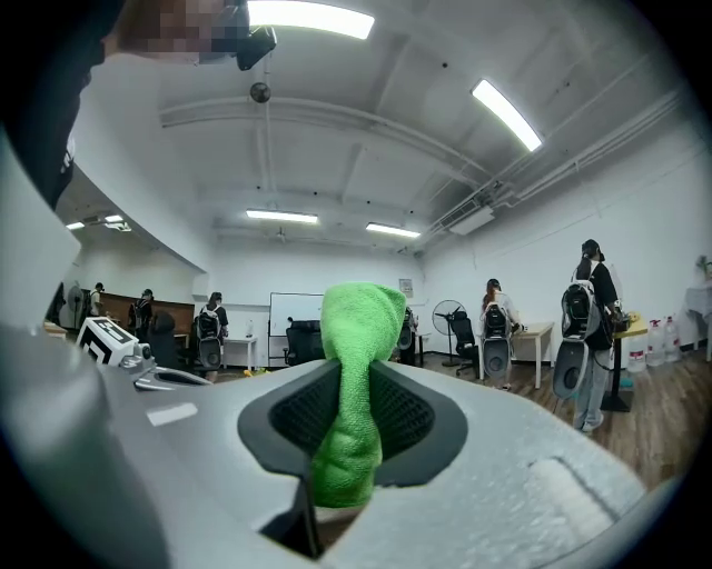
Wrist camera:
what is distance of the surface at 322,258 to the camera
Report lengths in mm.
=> 4099 millimetres
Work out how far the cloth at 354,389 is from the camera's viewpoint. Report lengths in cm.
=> 9.9 centimetres
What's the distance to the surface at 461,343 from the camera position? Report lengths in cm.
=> 258.2 centimetres
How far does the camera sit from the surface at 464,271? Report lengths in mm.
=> 3563 millimetres
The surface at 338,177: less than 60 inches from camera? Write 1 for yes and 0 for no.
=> 0
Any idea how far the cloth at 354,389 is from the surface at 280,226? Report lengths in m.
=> 3.976 metres
